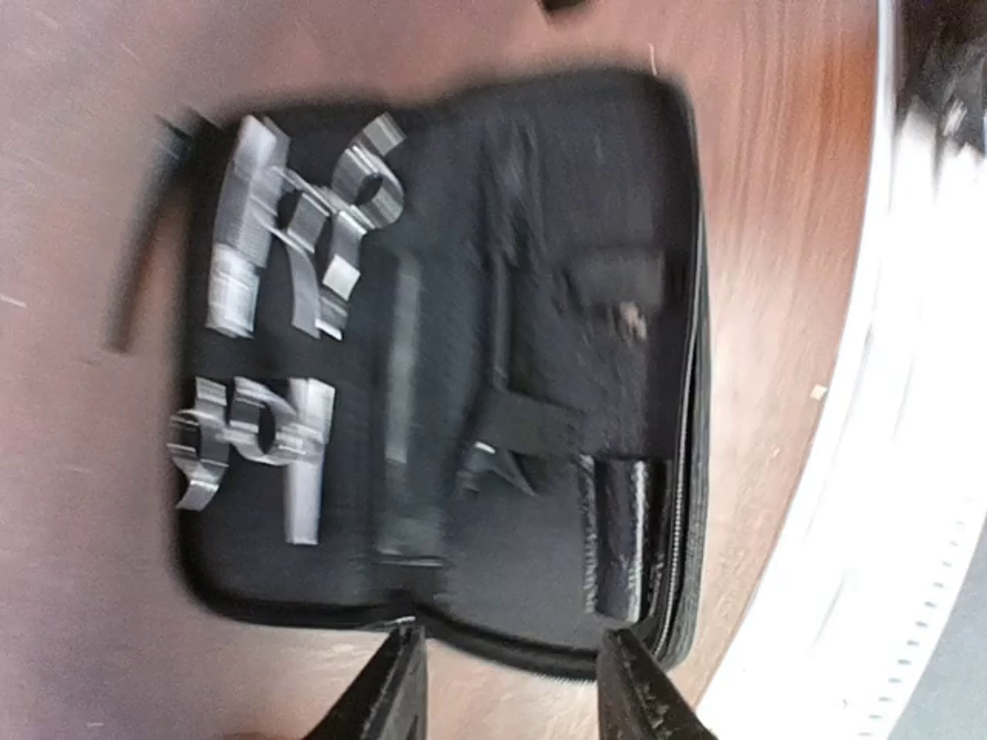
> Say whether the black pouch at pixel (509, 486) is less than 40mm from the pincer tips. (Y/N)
N
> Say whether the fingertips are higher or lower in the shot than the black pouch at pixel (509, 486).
lower
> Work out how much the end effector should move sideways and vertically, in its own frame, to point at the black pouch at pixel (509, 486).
left by 1mm; down by 22mm
